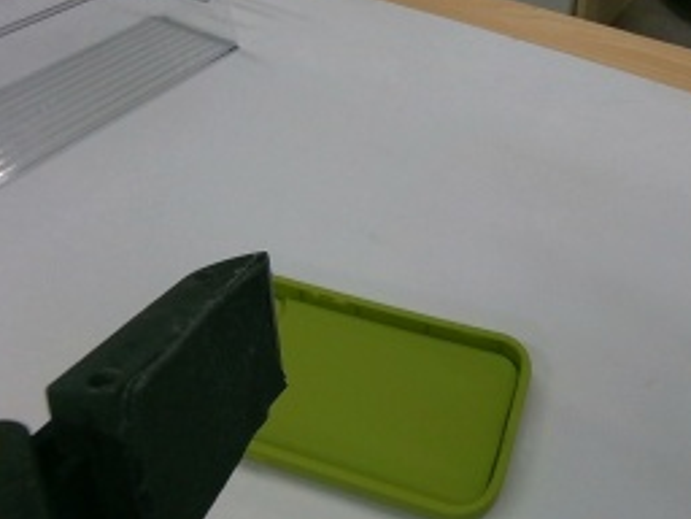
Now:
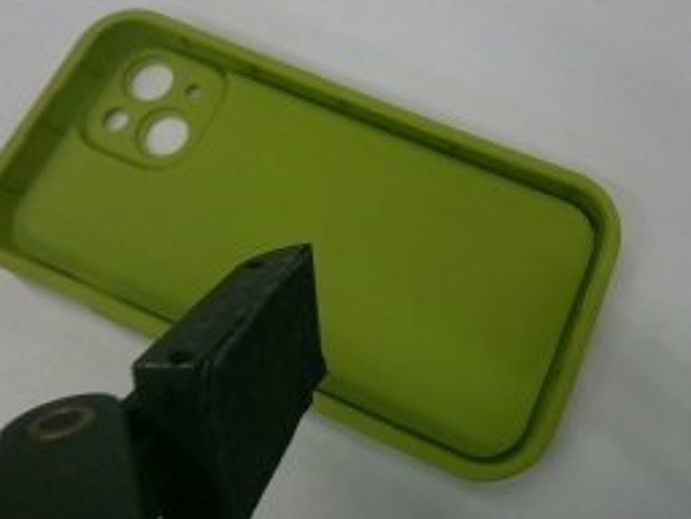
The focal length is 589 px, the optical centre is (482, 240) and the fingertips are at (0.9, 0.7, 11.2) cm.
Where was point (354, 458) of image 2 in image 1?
out of view
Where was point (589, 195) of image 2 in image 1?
[510, 345]
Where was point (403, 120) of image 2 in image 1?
[396, 313]
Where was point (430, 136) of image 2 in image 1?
[413, 322]
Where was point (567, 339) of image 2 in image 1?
[503, 429]
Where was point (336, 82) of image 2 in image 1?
[355, 296]
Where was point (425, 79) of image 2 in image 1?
[408, 293]
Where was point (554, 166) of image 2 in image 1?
[488, 330]
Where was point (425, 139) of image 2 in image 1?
[410, 325]
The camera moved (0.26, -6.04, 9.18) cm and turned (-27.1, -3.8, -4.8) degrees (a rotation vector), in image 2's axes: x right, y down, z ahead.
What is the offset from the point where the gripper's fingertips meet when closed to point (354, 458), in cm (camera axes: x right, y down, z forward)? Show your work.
In image 1: out of view, so can't triangulate
Depth ≈ 14.0 cm
Right of the camera = (x − centre x) × depth ÷ focal length = (354 − 482) × 14.0 ÷ 589 = -3.0 cm
Down from the camera = (y − centre y) × depth ÷ focal length = (458 − 240) × 14.0 ÷ 589 = 5.2 cm
Offset = (right, down, depth) − fingertips = (-3.0, 5.2, 14.0) − (0.9, 0.7, 11.2) = (-3.9, 4.5, 2.8) cm
Is that point where the fingertips would close? no
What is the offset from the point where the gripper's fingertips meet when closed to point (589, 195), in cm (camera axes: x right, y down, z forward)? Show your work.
In image 1: (510, 345)
Lens distortion: small
Corrected for the turn = (510, 345) rotated by (27.1, 3.8, 4.8) degrees = (554, 64)
Parallax in y = 64 − 195 = -131 px
Pixels from centre = 64 − 240 = -176 px
Depth = (focal length × move down − pixels from centre × move ahead) ÷ parallax = (589 × (-6.04) − (-176) × 9.18) ÷ (-131) = (-3557.56 − (-1615.68)) ÷ (-131) = -1941.88 ÷ (-131) = 14.8 cm
Right of the camera = (x − centre x) × depth ÷ focal length = (589 − 482) × 14.8 ÷ 589 = 2.7 cm
Down from the camera = (y − centre y) × depth ÷ focal length = (195 − 240) × 14.8 ÷ 589 = -1.1 cm
Offset = (right, down, depth) − fingertips = (2.7, -1.1, 14.8) − (0.9, 0.7, 11.2) = (1.8, -1.8, 3.6) cm
Is that point where the fingertips would close? no
